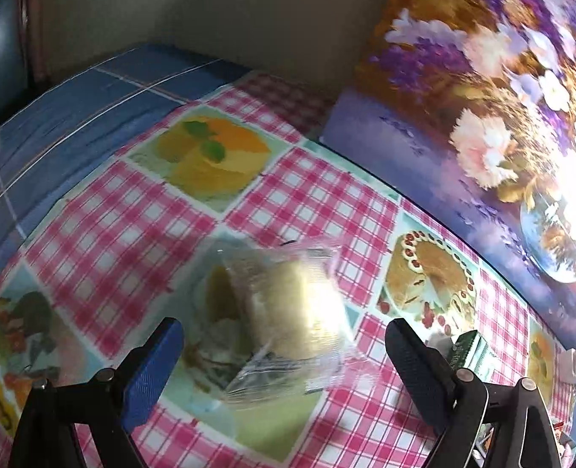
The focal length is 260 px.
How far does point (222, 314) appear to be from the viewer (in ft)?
0.50

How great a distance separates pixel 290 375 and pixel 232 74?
0.38 meters

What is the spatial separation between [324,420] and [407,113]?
265 millimetres

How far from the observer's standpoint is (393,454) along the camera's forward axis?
0.12 m

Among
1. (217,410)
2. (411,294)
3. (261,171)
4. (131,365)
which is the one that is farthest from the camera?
(261,171)

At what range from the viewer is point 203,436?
0.358 ft

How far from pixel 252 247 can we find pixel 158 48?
47.0 cm

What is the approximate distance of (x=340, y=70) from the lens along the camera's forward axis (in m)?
0.31

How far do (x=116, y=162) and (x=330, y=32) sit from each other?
31.3 cm

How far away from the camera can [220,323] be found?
15.0 cm

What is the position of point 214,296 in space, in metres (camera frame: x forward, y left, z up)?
(0.158, 0.047, -0.040)

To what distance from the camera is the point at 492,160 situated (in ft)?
0.64

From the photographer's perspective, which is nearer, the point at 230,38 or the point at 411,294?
the point at 411,294

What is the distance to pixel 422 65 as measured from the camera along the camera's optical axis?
0.600ft

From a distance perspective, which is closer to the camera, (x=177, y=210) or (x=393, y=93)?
(x=177, y=210)

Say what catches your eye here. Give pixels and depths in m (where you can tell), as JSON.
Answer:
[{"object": "checked tablecloth", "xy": [122, 229], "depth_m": 0.166}, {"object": "clear-wrapped pale bun", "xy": [297, 305]}]

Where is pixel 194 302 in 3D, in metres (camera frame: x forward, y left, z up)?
(0.153, 0.059, -0.042)

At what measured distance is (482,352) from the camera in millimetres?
150
